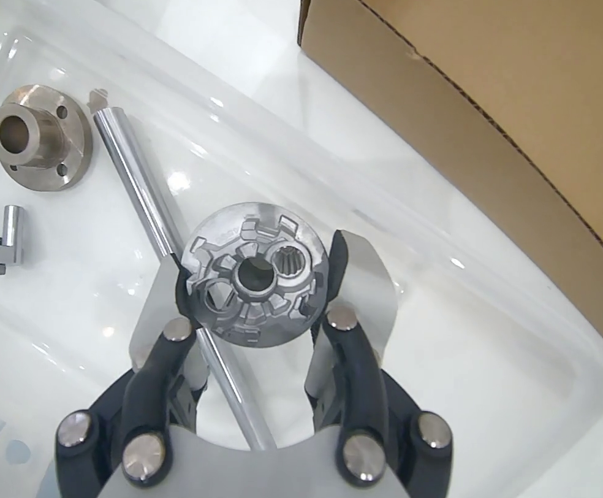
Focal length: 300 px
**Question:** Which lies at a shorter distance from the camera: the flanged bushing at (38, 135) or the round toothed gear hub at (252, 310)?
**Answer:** the round toothed gear hub

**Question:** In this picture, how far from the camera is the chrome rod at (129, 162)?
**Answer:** about 14.9 centimeters

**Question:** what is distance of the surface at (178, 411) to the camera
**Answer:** about 7.1 centimeters

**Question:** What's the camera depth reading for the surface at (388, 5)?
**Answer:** about 14.2 centimeters

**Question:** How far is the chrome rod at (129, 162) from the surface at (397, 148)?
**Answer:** about 14.6 centimeters

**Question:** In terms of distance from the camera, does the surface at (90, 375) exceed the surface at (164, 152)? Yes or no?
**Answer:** yes

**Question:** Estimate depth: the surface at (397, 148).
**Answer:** about 16.2 centimeters

